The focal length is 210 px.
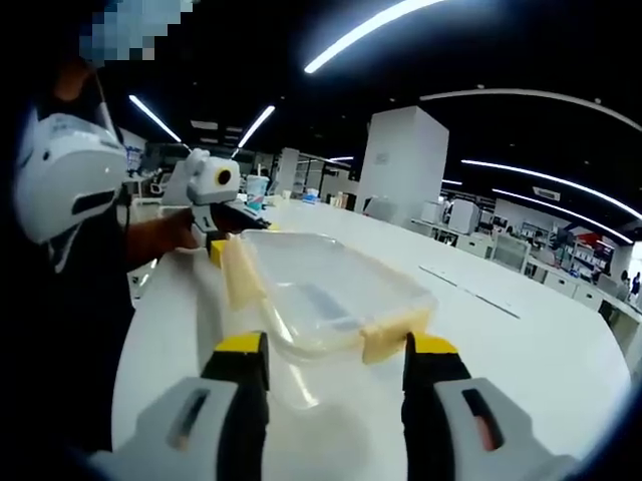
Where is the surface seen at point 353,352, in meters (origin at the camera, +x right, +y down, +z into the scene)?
(0.013, 0.062, 0.109)

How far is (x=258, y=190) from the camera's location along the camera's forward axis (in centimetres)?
82.0

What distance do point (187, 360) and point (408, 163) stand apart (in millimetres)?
3270

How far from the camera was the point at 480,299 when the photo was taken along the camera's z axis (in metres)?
0.37

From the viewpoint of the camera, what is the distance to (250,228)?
11.96 inches

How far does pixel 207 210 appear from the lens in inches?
10.18

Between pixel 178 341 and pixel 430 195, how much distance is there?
11.934 feet

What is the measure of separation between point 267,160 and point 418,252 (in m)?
5.97

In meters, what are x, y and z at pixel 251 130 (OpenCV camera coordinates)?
(-2.205, -3.101, 4.913)

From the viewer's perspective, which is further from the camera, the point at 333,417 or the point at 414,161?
the point at 414,161

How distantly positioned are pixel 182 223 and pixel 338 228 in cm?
64.7

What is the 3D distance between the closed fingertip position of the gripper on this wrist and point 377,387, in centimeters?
7.6

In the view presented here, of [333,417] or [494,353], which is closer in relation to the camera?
[333,417]

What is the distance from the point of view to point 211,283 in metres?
0.26

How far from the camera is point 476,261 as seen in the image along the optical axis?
774mm

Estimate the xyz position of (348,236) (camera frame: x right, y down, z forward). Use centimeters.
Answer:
(5.9, -2.3, 73.5)

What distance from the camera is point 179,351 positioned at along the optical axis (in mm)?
131

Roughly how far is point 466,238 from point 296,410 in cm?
247.6

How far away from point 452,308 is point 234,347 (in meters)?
0.35

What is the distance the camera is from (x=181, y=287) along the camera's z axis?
8.87 inches

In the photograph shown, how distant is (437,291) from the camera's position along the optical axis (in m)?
0.39

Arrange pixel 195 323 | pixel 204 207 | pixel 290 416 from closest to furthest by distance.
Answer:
1. pixel 290 416
2. pixel 195 323
3. pixel 204 207

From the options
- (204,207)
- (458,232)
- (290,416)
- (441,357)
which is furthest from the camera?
(458,232)

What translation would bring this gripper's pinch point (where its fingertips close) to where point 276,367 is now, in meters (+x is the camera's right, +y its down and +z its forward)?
(-0.058, 0.050, 0.026)

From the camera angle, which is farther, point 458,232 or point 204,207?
point 458,232

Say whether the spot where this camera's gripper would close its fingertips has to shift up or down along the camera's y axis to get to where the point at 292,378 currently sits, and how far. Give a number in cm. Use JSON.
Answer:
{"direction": "down", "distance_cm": 5.5}

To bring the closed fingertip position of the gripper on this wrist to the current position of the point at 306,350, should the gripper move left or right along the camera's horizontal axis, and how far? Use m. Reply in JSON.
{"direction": "left", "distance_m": 0.025}
